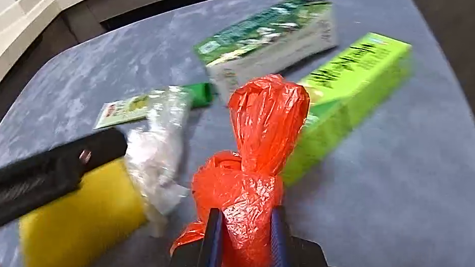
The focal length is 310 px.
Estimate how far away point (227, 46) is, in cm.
23.9
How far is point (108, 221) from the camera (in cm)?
19.8
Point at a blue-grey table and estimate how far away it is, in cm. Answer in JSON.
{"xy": [387, 206], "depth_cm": 17.3}
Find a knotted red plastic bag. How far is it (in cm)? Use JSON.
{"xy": [256, 156], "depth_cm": 13.5}
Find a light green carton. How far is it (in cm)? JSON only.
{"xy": [352, 100], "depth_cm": 20.2}
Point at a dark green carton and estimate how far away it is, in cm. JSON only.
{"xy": [271, 40], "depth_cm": 24.0}
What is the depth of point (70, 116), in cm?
35.4
